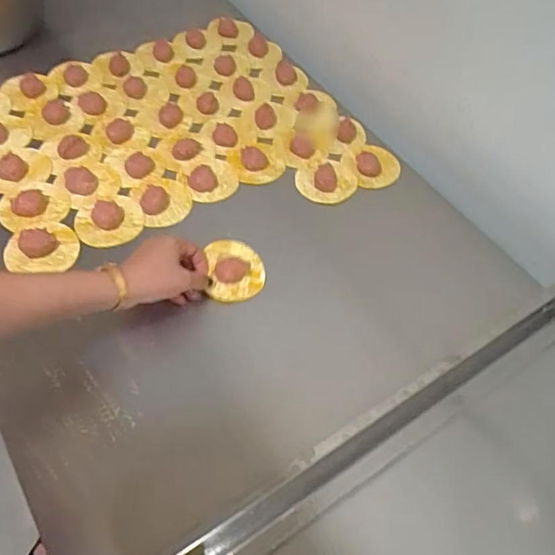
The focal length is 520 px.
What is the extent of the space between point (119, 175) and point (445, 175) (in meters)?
0.49

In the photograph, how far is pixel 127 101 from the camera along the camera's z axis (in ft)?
2.55

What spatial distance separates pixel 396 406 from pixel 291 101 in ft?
1.66

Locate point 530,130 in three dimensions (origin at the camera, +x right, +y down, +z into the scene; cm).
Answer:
(32.2, -18.7, 66.4)

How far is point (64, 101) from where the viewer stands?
76.7cm

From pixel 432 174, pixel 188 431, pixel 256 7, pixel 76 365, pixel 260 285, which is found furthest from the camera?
pixel 256 7

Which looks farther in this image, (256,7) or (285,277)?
(256,7)

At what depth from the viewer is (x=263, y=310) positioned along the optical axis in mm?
671

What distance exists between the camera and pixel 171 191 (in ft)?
2.26

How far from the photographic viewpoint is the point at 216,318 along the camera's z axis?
0.69 m

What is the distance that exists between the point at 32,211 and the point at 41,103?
0.22m

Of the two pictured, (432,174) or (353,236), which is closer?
(353,236)

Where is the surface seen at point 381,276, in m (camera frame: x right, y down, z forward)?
(0.133, -0.001, 0.665)

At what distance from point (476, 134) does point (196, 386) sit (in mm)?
528

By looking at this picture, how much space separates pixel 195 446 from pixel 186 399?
0.230ft

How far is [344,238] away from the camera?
685 millimetres

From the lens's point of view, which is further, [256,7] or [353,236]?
[256,7]

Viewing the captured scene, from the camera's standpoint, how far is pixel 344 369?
2.234 ft

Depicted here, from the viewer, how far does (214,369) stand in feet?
2.38

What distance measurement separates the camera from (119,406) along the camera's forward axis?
0.52 metres

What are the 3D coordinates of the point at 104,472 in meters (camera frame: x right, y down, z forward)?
(-0.163, 0.183, 0.492)

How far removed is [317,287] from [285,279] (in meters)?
0.04

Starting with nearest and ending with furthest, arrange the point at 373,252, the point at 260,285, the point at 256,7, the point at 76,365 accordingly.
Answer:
the point at 76,365
the point at 260,285
the point at 373,252
the point at 256,7
